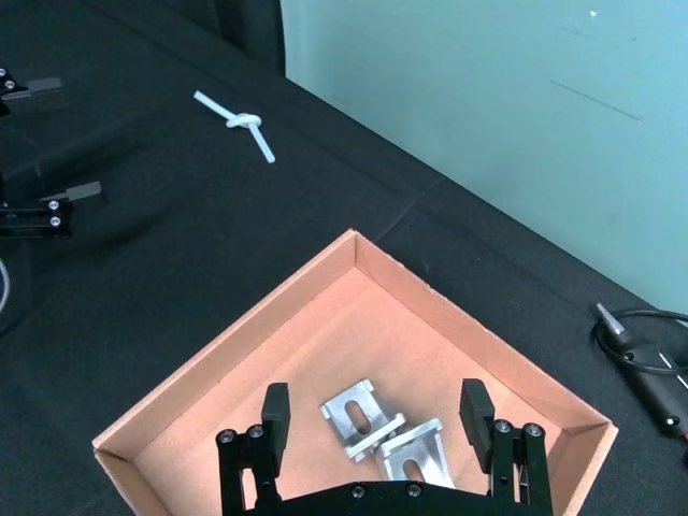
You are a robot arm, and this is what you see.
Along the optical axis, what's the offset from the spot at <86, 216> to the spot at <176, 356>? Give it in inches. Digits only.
-2.4
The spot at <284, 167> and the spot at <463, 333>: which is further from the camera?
spot at <284, 167>
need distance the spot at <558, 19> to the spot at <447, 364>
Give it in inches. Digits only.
18.4
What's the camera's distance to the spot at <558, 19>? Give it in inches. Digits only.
20.1
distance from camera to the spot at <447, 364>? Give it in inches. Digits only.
11.3
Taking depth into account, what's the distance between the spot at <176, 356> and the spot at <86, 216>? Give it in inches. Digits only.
6.1
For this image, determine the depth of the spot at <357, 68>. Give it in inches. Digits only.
30.9
